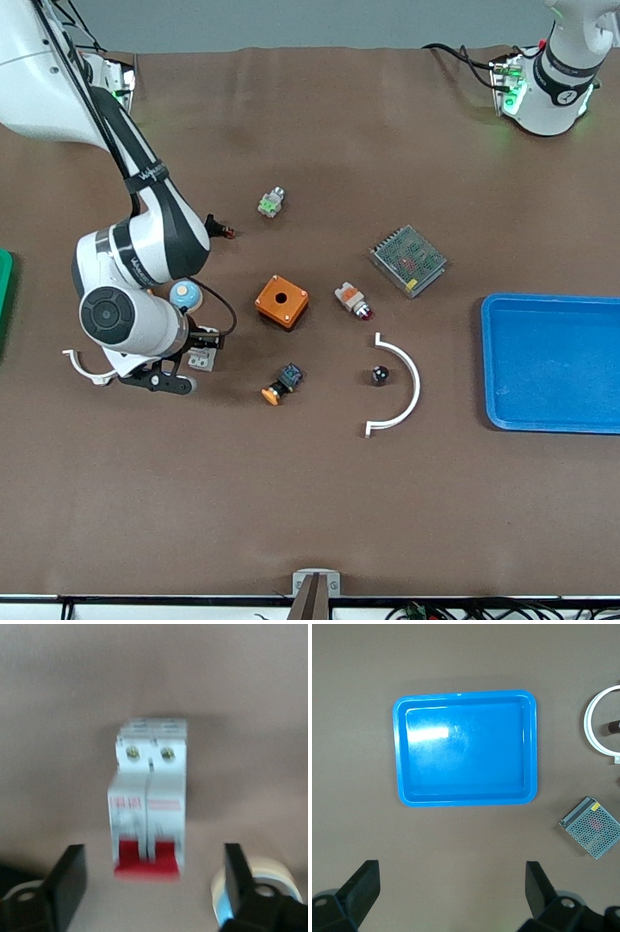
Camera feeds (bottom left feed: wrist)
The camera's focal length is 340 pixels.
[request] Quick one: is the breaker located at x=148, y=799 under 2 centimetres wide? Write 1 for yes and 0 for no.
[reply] 0
